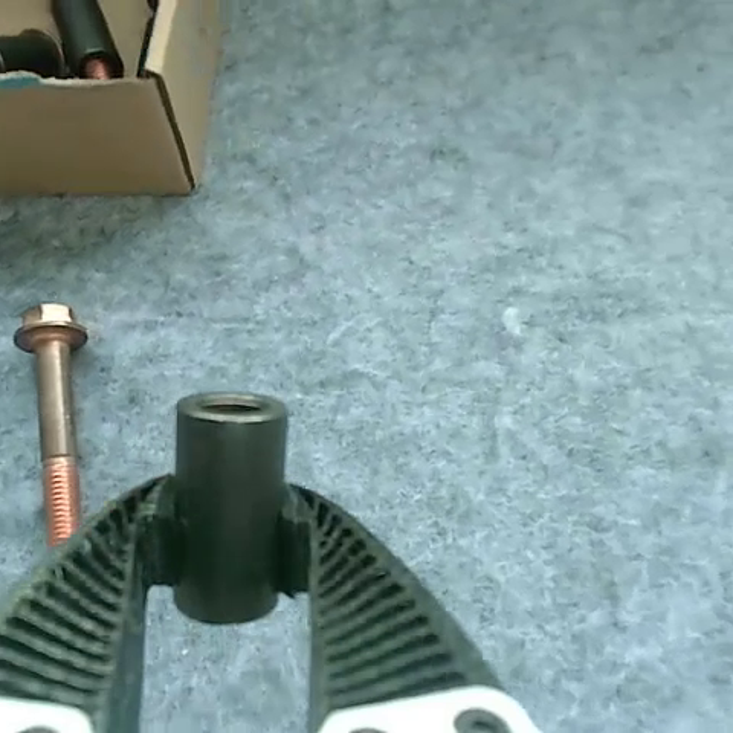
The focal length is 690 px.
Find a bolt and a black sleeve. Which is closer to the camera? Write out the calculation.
Bolt: pixel (52, 419), depth ≈ 19.0 cm
Black sleeve: pixel (228, 497), depth ≈ 10.6 cm
Depths: 10.6 < 19.0
Closer: black sleeve
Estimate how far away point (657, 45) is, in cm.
22.8
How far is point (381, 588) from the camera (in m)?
0.09
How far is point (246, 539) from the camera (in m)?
0.11
